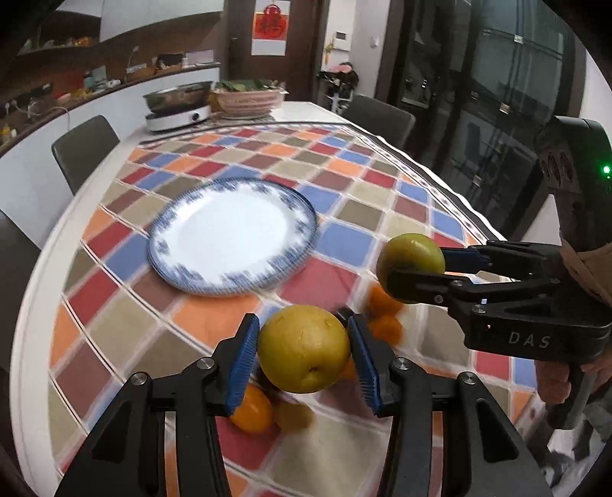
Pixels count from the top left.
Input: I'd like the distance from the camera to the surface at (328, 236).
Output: 0.30 m.
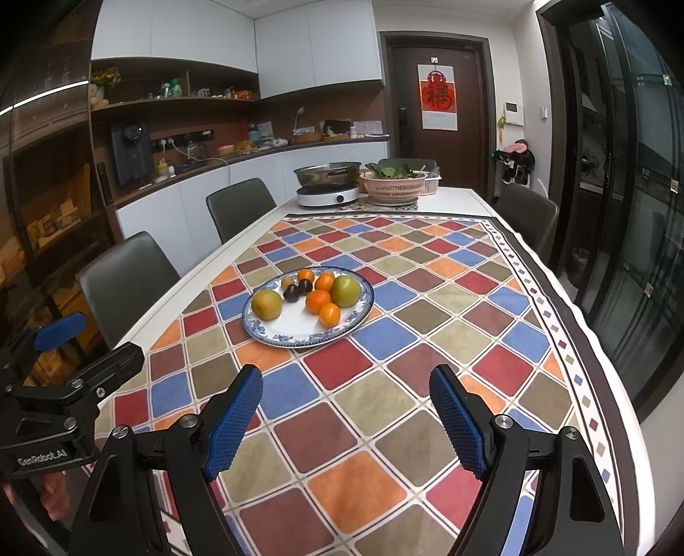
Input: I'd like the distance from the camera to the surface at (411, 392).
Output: 0.28 m.
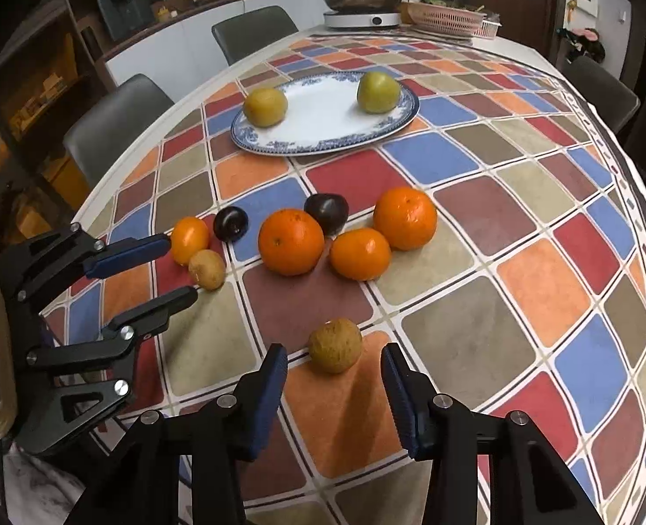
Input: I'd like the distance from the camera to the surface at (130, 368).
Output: 0.10 m.
